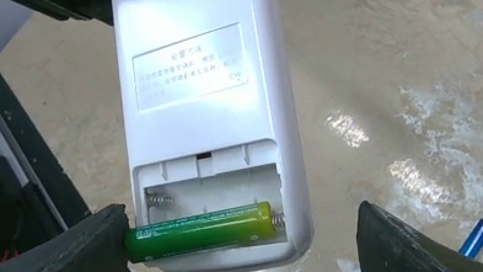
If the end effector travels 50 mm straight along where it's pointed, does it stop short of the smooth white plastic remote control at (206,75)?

No

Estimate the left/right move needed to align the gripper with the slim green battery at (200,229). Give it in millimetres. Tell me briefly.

Close to 11 mm to the left.

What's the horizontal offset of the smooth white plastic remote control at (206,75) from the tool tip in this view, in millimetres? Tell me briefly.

I'd say 10 mm to the left.

